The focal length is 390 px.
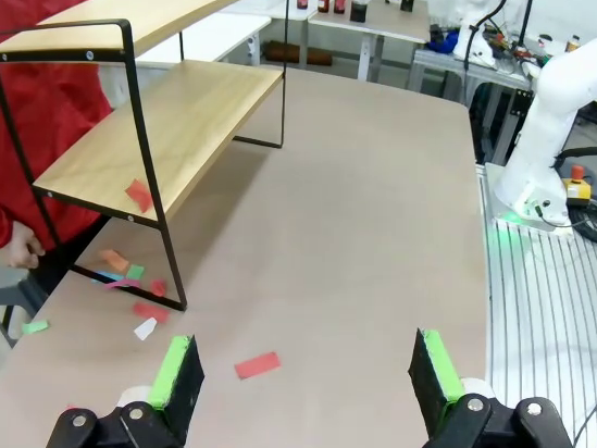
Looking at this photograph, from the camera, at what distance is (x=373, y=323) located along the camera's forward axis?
1.619 feet

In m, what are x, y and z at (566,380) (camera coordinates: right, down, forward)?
(0.490, 0.284, 0.565)

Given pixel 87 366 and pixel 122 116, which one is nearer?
pixel 87 366

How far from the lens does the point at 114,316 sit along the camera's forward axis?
47.3 cm

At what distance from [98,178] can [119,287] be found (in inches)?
6.48

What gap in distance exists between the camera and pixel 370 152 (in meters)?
0.78

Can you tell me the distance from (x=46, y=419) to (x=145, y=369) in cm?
14.5

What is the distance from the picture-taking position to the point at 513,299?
2.299ft

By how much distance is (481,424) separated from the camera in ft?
0.27

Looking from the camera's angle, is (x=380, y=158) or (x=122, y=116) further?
(x=380, y=158)

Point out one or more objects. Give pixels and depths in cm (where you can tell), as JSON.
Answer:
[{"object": "red jacket", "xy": [16, 99], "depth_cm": 50.5}, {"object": "shelf", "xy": [150, 119]}, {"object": "red paper scrap", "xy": [259, 364], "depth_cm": 44.2}, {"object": "table", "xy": [351, 284], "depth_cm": 53.8}]

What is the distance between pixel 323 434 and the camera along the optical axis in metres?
0.39

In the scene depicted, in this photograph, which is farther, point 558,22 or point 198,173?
point 558,22

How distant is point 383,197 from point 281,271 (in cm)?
24.3

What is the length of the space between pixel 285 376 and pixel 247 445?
94mm

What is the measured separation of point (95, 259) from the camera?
0.54 m

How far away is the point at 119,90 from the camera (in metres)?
1.47

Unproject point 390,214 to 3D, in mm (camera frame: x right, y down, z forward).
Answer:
(154, -15, 645)
